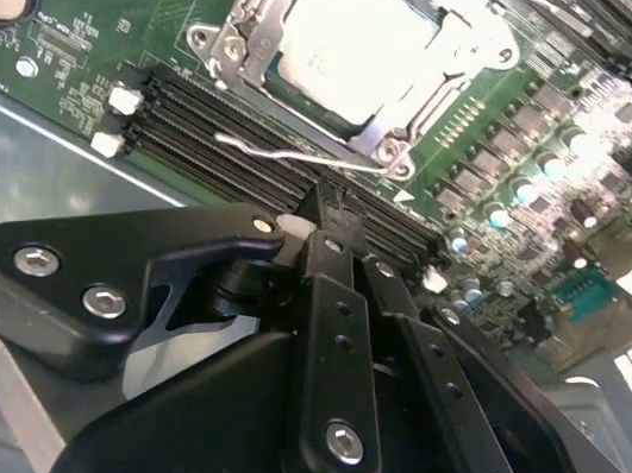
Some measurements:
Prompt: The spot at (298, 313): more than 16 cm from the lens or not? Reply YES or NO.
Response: NO

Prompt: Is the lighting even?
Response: No, bright glare washes out parts of the scene, while the dark fingers show little detail.

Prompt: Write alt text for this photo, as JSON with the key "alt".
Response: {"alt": "Black robotic fingers reaching over a green motherboard with a metal-framed processor socket and rows of dark memory slots."}

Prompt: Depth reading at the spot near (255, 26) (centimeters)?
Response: 16.1

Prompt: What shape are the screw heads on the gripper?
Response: They are round, with a recessed socket in the middle.

